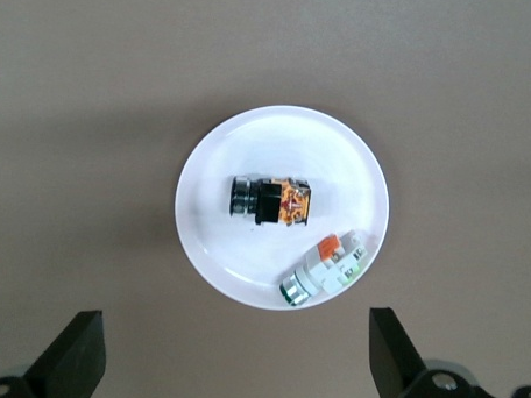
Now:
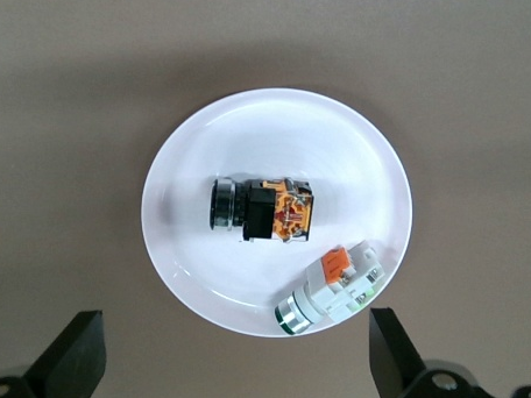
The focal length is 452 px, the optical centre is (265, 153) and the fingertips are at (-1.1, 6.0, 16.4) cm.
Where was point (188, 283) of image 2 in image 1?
[210, 264]
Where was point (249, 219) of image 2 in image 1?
[260, 208]
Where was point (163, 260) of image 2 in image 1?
[191, 244]
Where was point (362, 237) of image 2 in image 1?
[350, 227]
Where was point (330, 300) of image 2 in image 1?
[324, 274]
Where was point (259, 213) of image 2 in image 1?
[268, 204]
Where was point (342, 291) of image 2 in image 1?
[334, 266]
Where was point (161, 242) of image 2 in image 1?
[189, 229]
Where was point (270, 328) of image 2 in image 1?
[276, 302]
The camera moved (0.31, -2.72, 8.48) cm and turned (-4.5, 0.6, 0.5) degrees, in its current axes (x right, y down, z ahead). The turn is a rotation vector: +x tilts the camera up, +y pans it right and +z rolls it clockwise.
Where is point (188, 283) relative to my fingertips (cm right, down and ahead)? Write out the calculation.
Same point in image 1: (210, 264)
Lens distortion: small
Without the rotation = (210, 264) rotated by (4.5, -0.6, -0.5) degrees = (207, 228)
Disparity in y = 228 − 283 = -55 px
Pixels from centre = 228 − 153 = 75 px
Depth = (focal length × move down − pixels from centre × move ahead) ÷ disparity = (452 × (-2.72) − 75 × 8.48) ÷ (-55) = (-1229.44 − 636) ÷ (-55) = -1865.44 ÷ (-55) = 33.9 cm
Right of the camera = (x − centre x) × depth ÷ focal length = (188 − 265) × 33.9 ÷ 452 = -5.8 cm
Down from the camera = (y − centre y) × depth ÷ focal length = (283 − 153) × 33.9 ÷ 452 = 9.8 cm
Offset = (right, down, depth) − fingertips = (-5.8, 9.8, 33.9) − (-1.1, 6.0, 16.4) = (-4.7, 3.8, 17.5) cm
Between the fingers? no
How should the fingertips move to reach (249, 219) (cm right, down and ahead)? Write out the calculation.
Same point in image 1: (260, 208)
Lens distortion: small
Without the rotation = (260, 208) rotated by (4.5, -0.6, -0.5) degrees = (256, 172)
Disparity in y = 172 − 219 = -47 px
Pixels from centre = 172 − 153 = 19 px
Depth = (focal length × move down − pixels from centre × move ahead) ÷ disparity = (452 × (-2.72) − 19 × 8.48) ÷ (-47) = (-1229.44 − 161.12) ÷ (-47) = -1390.56 ÷ (-47) = 29.6 cm
Right of the camera = (x − centre x) × depth ÷ focal length = (249 − 265) × 29.6 ÷ 452 = -1.0 cm
Down from the camera = (y − centre y) × depth ÷ focal length = (219 − 153) × 29.6 ÷ 452 = 4.3 cm
Offset = (right, down, depth) − fingertips = (-1.0, 4.3, 29.6) − (-1.1, 6.0, 16.4) = (0.1, -1.7, 13.2) cm
Between the fingers? no
